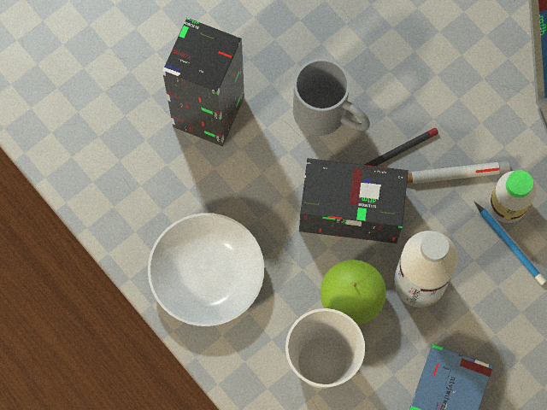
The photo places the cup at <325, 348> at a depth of 1.8 m.
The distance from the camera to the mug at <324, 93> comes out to 1.8 m.
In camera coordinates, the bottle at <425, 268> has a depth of 1.6 m.
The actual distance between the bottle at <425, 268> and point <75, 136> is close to 0.5 m.
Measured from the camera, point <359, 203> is 1.7 m away.
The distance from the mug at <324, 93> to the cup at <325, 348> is 0.3 m.
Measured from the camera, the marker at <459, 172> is 1.8 m away.
